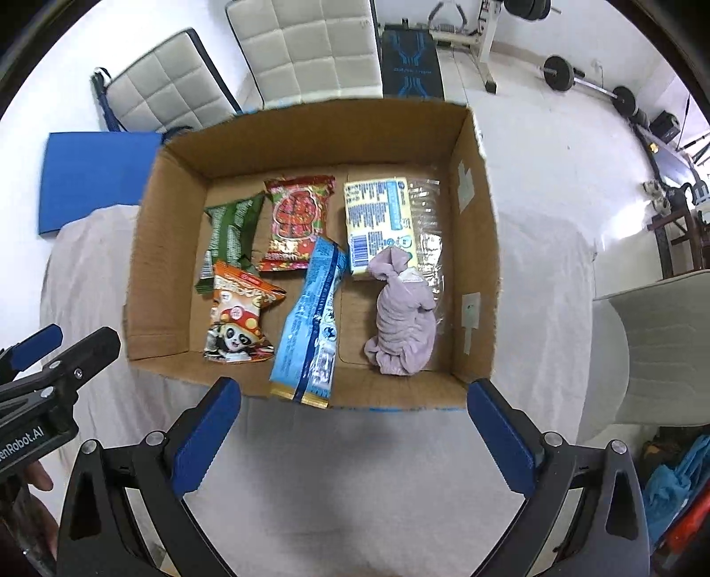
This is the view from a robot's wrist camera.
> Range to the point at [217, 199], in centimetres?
32.2 centimetres
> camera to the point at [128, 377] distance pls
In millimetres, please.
323 millimetres
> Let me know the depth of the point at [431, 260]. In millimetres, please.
279 millimetres
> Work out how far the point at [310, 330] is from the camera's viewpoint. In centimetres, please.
19.2 centimetres
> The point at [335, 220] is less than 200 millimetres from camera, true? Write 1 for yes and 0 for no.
0
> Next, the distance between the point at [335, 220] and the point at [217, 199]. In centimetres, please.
17.2 centimetres
